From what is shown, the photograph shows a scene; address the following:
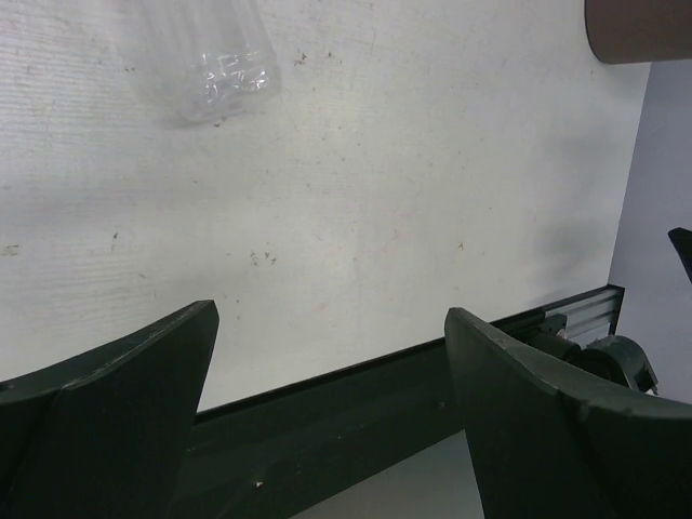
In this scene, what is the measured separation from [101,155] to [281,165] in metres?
0.121

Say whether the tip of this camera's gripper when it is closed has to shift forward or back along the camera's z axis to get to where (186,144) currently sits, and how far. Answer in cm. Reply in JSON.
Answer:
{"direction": "forward", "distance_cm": 12.7}

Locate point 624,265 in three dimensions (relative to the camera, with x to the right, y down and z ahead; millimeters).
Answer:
(508, 2, 762)

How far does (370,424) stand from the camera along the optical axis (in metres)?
0.447

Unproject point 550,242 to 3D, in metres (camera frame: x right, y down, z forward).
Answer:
(0.289, -0.030, 0.590)

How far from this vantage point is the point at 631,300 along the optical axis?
0.762 m

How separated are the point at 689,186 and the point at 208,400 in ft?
2.554

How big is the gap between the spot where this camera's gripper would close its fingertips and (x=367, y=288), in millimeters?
253

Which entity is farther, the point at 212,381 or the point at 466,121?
the point at 466,121

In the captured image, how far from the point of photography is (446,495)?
57.9 centimetres

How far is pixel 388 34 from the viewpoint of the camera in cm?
35.2

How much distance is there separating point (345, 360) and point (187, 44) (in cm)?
28.8

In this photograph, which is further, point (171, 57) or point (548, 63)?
point (548, 63)

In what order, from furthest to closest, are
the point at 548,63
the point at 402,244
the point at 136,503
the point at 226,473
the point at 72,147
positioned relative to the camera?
the point at 548,63
the point at 402,244
the point at 226,473
the point at 72,147
the point at 136,503

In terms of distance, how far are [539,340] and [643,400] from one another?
1.840 feet

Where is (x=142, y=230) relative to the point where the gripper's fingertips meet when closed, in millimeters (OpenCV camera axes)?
(-125, -39, 123)

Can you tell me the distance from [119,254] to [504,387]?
250mm

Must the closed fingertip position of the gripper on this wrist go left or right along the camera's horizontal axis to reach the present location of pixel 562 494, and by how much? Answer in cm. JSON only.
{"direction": "right", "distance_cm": 4.2}

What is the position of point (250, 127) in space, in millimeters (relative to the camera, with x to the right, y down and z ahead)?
(-66, -97, 299)

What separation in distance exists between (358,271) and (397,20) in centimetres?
21.7

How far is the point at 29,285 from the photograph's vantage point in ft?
0.797

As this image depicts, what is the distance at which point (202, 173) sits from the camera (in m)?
0.287

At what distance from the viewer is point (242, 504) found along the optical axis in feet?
1.209

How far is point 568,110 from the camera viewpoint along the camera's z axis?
0.541m

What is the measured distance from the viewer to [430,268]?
45.0 centimetres

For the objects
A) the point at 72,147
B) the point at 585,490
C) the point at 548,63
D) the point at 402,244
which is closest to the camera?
the point at 585,490

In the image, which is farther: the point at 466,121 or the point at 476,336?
the point at 466,121
